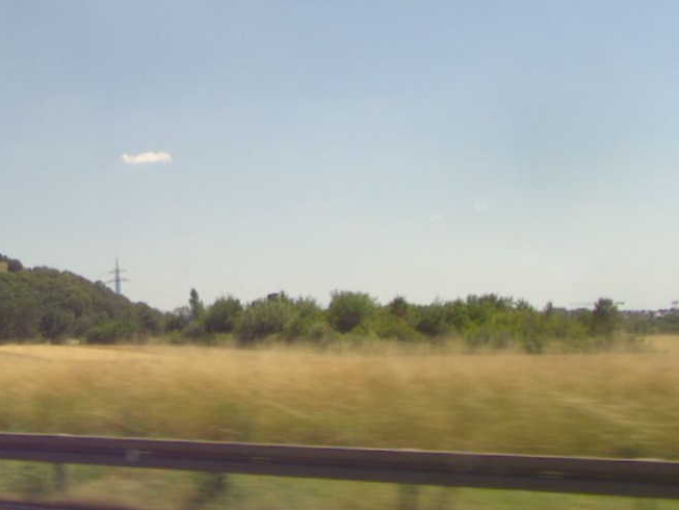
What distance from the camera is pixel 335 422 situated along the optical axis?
13421mm

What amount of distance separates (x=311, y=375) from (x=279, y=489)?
3.92m

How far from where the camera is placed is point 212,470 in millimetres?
10137

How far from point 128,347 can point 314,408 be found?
4370 mm

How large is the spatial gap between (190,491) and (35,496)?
5.84 ft

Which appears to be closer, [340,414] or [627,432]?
[627,432]

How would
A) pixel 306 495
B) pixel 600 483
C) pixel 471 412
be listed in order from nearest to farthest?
pixel 600 483, pixel 306 495, pixel 471 412

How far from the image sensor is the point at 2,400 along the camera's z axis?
15174 millimetres

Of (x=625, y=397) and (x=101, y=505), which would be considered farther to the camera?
(x=625, y=397)

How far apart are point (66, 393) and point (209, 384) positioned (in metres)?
2.68

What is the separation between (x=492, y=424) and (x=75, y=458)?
5.43 metres

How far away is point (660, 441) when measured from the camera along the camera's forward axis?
12.3m

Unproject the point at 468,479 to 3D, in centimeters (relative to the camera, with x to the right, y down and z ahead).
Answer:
(110, 191, 936)

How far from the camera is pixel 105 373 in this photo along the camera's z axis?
15547 millimetres

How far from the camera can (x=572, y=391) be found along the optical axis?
1540 cm

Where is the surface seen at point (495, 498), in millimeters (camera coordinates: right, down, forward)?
(1510, 2331, 10629)

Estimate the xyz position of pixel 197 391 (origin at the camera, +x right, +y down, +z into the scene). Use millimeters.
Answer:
(-1999, 1848, 14353)

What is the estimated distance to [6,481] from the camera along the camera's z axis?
11.4m

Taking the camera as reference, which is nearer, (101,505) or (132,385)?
(101,505)

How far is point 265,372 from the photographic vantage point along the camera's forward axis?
1505cm

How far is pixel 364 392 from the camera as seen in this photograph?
14.8 metres

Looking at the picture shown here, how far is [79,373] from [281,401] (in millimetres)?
3734

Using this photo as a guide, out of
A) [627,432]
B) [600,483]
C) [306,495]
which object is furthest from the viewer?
[627,432]
